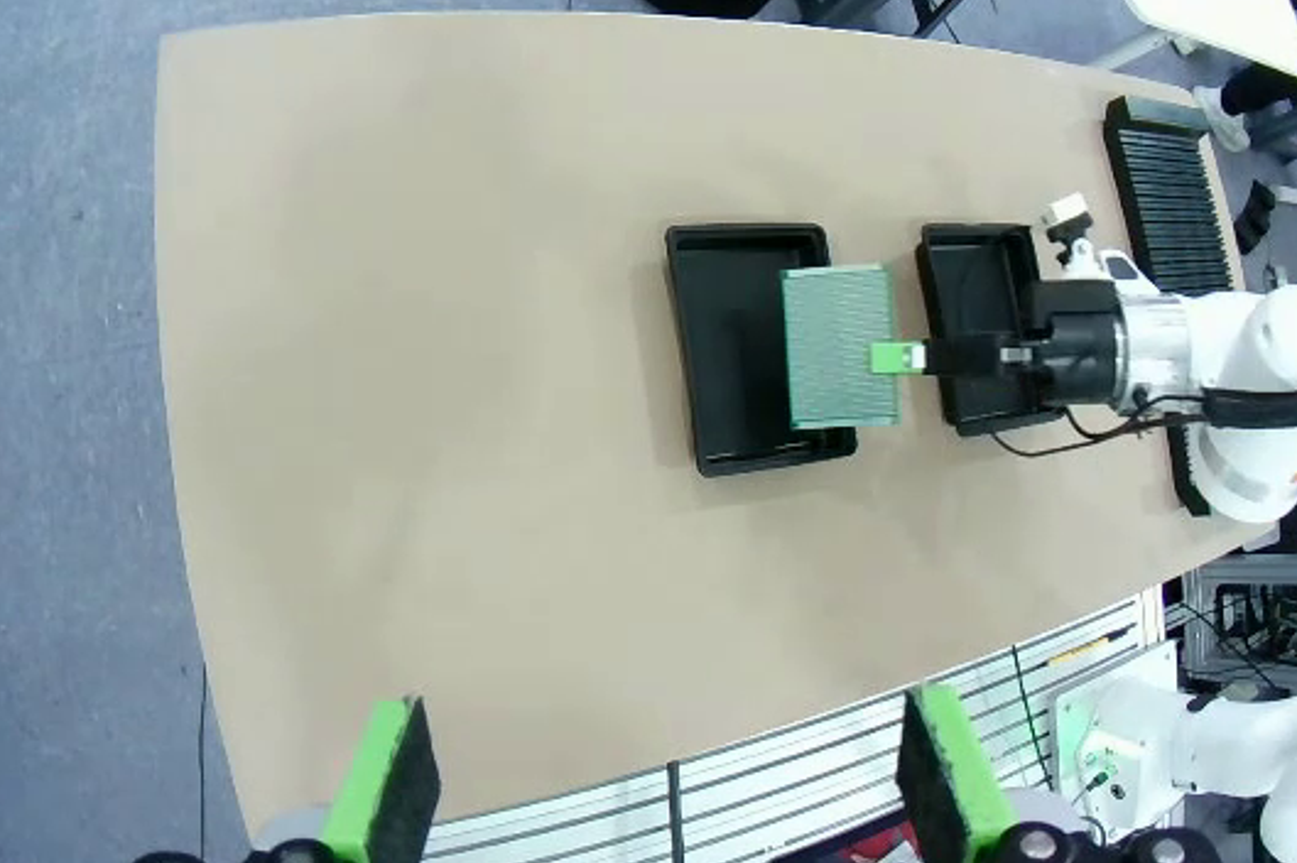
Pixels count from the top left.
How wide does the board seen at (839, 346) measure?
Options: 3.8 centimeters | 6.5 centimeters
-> 6.5 centimeters
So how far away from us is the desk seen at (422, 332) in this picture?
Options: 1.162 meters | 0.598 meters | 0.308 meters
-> 0.598 meters
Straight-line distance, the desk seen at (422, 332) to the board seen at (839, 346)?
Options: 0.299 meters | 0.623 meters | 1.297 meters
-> 0.299 meters
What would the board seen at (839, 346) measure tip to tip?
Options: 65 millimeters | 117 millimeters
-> 117 millimeters
